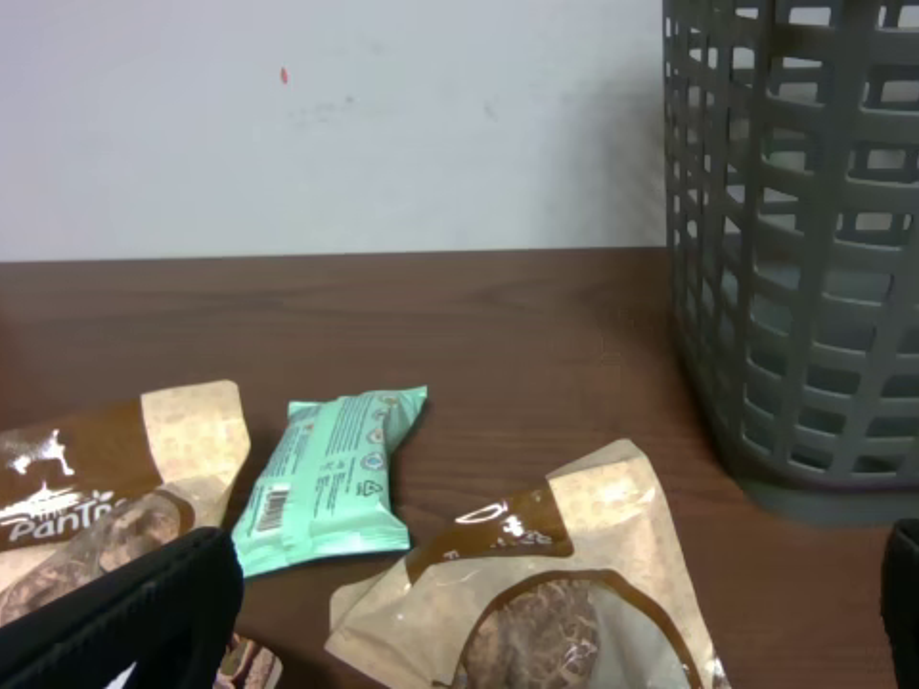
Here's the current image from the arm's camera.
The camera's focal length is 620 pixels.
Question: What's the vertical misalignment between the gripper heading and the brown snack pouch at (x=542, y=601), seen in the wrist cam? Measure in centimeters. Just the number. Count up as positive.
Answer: -11.4

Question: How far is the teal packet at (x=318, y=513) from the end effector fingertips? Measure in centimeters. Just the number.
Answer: 22.1

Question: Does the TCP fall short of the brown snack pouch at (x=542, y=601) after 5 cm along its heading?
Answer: yes

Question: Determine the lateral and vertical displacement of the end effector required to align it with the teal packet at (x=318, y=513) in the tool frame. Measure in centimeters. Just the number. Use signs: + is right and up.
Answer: -9.9, -12.5

